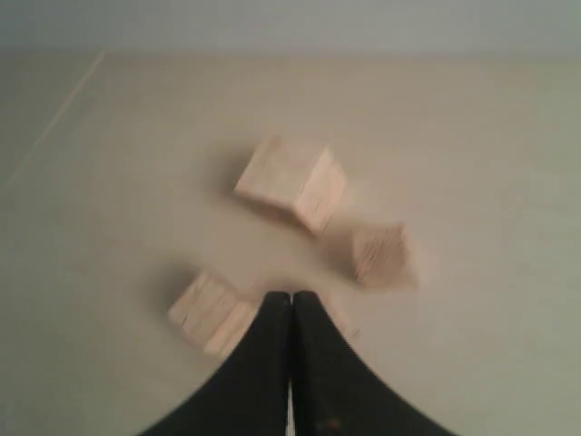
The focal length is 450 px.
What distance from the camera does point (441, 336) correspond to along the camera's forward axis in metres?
0.40

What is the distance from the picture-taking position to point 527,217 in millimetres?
417

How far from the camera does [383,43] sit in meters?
0.58

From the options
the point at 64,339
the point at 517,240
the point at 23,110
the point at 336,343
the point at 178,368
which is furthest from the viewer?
the point at 23,110

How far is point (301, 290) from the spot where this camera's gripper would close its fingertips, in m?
0.37

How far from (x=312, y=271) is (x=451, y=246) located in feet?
0.46

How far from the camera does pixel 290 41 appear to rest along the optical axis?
25.04 inches

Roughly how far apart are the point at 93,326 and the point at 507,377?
457 millimetres

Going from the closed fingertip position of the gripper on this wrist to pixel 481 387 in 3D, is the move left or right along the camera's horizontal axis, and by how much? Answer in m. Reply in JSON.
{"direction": "right", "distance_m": 0.157}

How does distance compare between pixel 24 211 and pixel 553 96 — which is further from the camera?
pixel 24 211

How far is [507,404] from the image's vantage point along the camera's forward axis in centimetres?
35.6

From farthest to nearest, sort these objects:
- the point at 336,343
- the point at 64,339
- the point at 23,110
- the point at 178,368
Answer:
the point at 23,110, the point at 64,339, the point at 178,368, the point at 336,343

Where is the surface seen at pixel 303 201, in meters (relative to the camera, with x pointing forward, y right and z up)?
(0.453, 0.015, 0.000)

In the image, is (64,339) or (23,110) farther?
(23,110)

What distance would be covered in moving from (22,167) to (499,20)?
75.9 cm

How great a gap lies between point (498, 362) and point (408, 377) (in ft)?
0.24

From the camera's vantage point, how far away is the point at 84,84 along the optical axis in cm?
81.7

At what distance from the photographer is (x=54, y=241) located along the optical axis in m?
0.66

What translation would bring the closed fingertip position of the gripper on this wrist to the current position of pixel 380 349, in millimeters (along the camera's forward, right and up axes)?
(290, 84, -103)

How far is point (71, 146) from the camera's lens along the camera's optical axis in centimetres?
74.9

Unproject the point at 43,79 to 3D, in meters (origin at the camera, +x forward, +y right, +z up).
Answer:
(0.891, -0.485, 0.240)

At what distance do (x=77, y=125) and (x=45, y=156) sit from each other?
0.243 ft

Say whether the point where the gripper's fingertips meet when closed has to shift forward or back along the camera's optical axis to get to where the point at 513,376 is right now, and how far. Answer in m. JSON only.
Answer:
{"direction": "forward", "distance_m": 0.243}

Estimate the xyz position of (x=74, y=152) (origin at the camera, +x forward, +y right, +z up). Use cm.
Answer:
(73.9, -35.1, 8.0)

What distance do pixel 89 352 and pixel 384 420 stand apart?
55.8cm

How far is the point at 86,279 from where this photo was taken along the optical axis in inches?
23.44

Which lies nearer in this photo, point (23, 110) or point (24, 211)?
point (24, 211)
